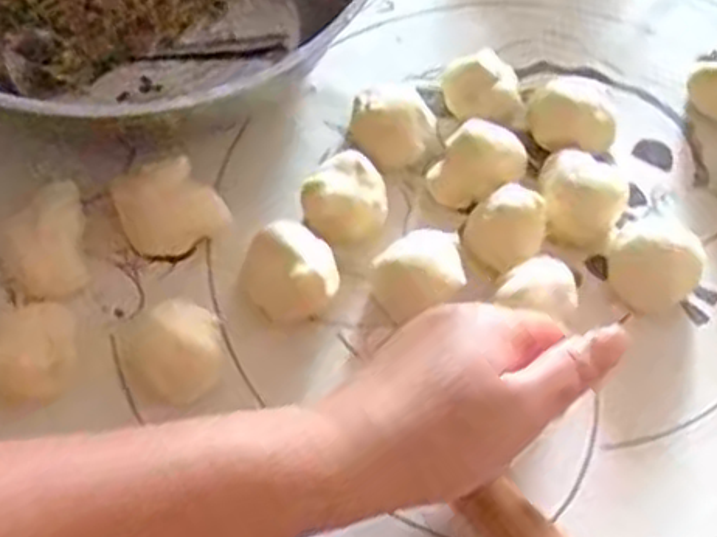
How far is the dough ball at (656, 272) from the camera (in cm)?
48.3
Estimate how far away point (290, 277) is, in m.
0.452
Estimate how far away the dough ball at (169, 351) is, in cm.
44.0
